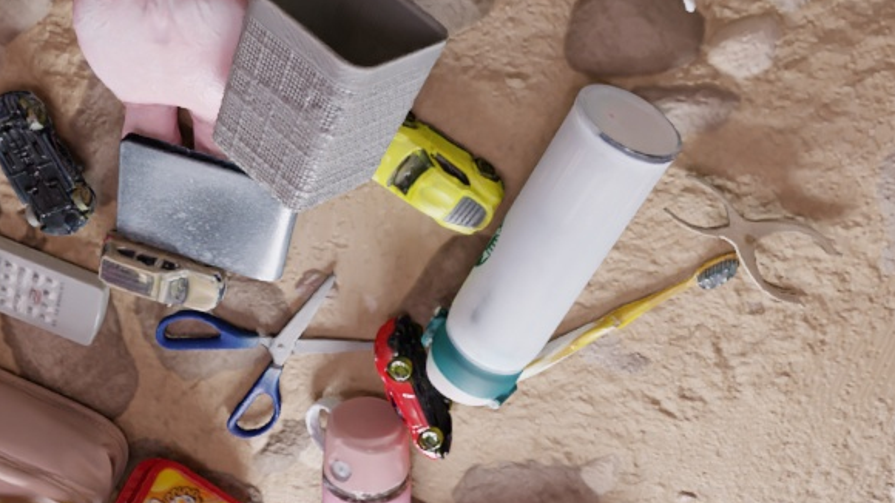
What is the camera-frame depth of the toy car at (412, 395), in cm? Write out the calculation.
Opposite edges: (389, 320), (440, 458)
Physical span across the line of sight ≈ 10.1 cm
Apparent span = √((440 - 389)² + (458 - 320)²) = 147 px
Focal length ≈ 1420 px
Depth = focal length × physical span / apparent span = 1420 × 10.1 / 147 = 97.6 cm
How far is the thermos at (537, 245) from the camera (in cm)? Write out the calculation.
Opposite edges: (645, 99), (445, 396)
Physical span across the line of sight ≈ 22.2 cm
Apparent span = √((645 - 445)² + (396 - 99)²) = 358 px
Depth = focal length × physical span / apparent span = 1420 × 22.2 / 358 = 88.1 cm
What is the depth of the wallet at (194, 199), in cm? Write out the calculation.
Opposite edges: (118, 181), (291, 237)
Physical span across the line of sight ≈ 11.9 cm
Apparent span = √((291 - 118)² + (237 - 181)²) = 182 px
Depth = focal length × physical span / apparent span = 1420 × 11.9 / 182 = 92.8 cm
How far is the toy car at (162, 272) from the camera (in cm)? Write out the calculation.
Opposite edges: (100, 255), (222, 297)
Physical span across the line of sight ≈ 8.9 cm
Apparent span = √((222 - 100)² + (297 - 255)²) = 129 px
Depth = focal length × physical span / apparent span = 1420 × 8.9 / 129 = 98.0 cm
